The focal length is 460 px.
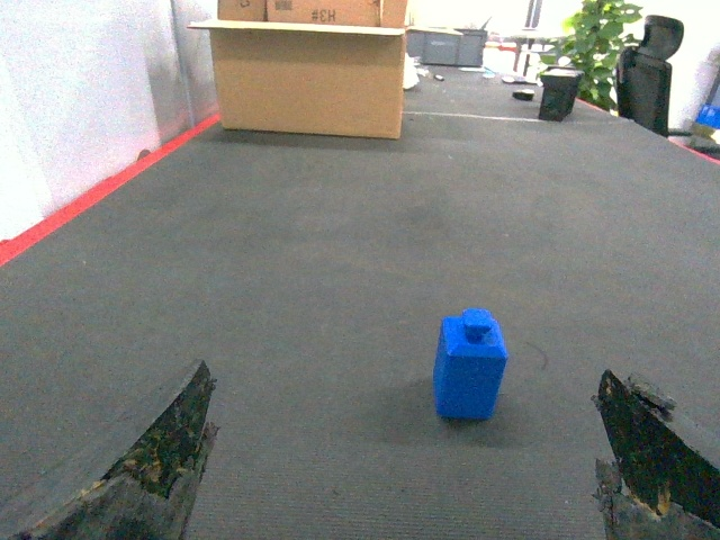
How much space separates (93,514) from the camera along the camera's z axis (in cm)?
6.1

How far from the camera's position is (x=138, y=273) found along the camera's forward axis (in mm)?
552

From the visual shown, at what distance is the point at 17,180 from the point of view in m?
0.65

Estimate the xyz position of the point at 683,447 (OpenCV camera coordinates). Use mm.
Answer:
(51, 27, 74)

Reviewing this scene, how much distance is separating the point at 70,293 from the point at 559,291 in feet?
1.86

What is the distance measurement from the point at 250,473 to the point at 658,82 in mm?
2113

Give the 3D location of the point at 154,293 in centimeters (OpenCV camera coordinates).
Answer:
(-24.6, 1.4, 51.8)

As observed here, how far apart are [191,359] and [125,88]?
73.0cm

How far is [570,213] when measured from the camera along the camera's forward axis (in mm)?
774

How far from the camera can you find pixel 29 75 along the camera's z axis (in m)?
0.66

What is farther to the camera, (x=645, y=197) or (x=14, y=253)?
(x=645, y=197)

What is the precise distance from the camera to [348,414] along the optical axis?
1.225ft

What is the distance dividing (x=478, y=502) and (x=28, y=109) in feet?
2.57

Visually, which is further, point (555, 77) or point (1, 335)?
point (555, 77)

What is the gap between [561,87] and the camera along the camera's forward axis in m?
1.42

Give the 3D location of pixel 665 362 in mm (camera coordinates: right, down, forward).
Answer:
(287, 80, 439)

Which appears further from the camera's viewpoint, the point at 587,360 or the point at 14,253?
the point at 14,253

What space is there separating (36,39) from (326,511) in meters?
0.78

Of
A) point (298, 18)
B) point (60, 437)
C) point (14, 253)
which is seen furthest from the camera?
point (298, 18)

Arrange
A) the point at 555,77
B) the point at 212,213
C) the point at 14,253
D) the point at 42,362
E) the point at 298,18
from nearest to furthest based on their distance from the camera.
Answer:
1. the point at 42,362
2. the point at 14,253
3. the point at 212,213
4. the point at 298,18
5. the point at 555,77

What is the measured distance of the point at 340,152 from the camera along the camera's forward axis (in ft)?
3.39

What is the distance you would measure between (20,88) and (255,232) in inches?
15.36

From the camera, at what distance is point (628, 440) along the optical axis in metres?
0.09
